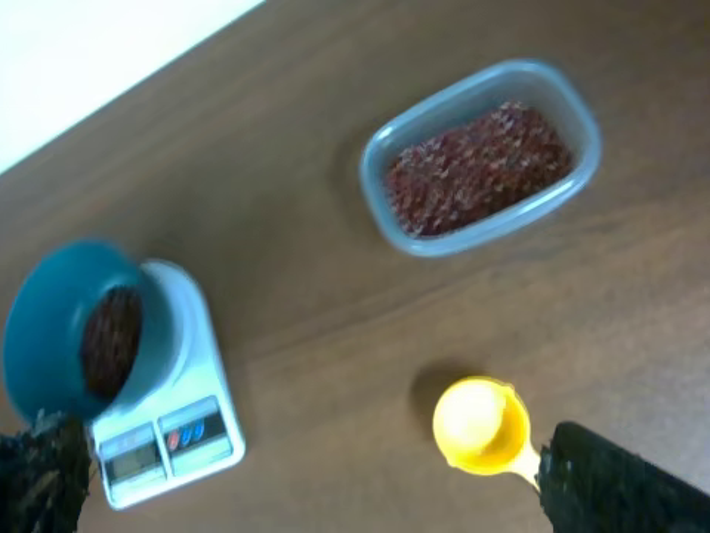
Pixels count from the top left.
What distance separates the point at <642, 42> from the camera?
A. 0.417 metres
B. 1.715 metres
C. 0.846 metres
A.
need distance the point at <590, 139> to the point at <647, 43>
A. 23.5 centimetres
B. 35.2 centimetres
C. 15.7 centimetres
C.
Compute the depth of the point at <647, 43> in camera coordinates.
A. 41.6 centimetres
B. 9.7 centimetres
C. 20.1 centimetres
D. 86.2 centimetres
A.
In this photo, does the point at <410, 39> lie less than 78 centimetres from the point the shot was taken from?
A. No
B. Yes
B.
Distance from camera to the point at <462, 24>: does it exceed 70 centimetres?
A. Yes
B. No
B.
